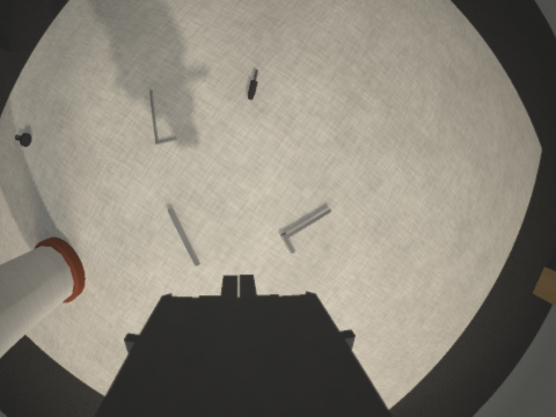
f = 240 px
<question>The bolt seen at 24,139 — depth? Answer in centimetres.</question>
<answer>17.9 cm</answer>
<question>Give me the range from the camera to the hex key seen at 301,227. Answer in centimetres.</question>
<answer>25.7 cm</answer>
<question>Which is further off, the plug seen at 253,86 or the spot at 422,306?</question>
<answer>the spot at 422,306</answer>
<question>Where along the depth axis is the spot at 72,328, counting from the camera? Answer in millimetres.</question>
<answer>239 mm</answer>
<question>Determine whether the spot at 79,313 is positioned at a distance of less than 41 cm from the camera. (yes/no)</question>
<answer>yes</answer>
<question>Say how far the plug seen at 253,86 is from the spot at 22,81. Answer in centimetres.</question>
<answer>34.6 cm</answer>
